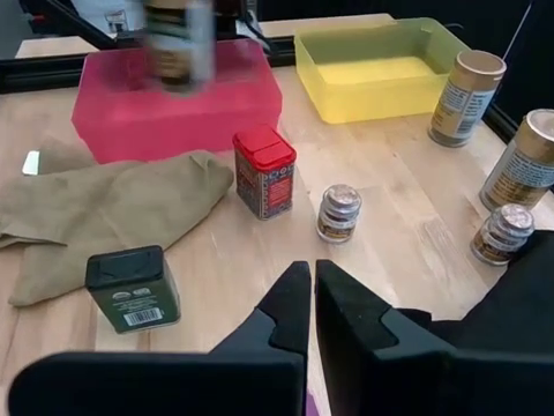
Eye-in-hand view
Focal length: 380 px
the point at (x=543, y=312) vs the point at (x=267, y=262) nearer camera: the point at (x=543, y=312)
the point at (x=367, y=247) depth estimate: 0.40 m
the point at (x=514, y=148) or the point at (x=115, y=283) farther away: the point at (x=514, y=148)
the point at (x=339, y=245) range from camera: 0.41 m
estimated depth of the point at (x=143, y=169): 0.42 m
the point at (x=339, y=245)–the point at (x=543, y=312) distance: 0.19 m
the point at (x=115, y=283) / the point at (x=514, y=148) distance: 0.41 m
